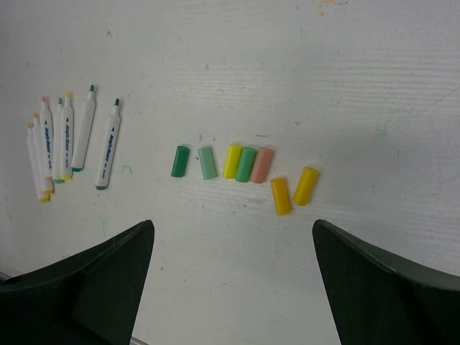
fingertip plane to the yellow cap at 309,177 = 62 mm
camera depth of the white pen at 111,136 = 316 mm
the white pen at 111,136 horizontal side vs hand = left
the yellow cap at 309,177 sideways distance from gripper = 60 mm to the right
